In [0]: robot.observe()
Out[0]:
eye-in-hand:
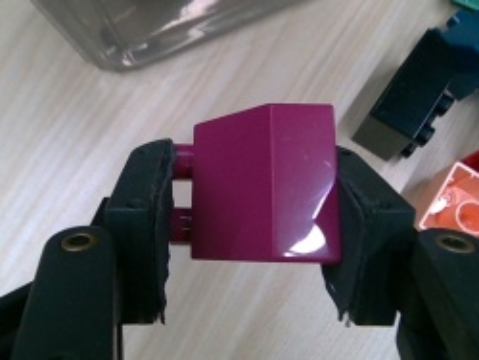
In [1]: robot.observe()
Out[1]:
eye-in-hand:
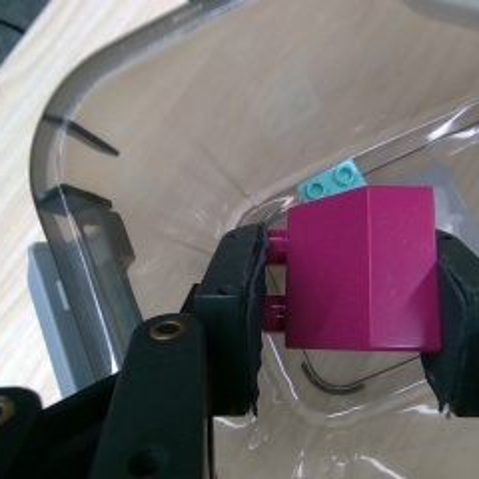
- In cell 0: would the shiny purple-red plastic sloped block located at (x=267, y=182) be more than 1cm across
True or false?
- true
